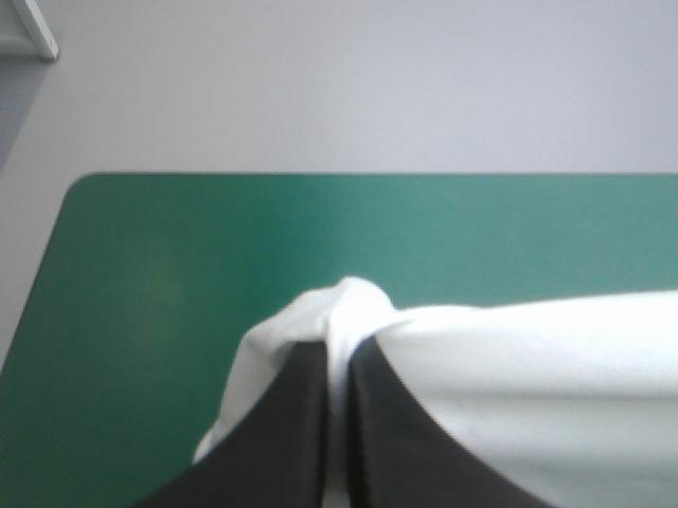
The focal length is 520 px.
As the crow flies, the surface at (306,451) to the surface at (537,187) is 22.1 inches.
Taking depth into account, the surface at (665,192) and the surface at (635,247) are 3.3 inches apart.
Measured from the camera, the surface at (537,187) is 22.8 inches away.
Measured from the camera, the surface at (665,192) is 22.4 inches away.
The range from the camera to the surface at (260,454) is 2.8 inches.
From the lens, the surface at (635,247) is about 21.1 inches away.
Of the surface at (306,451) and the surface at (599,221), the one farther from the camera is the surface at (599,221).
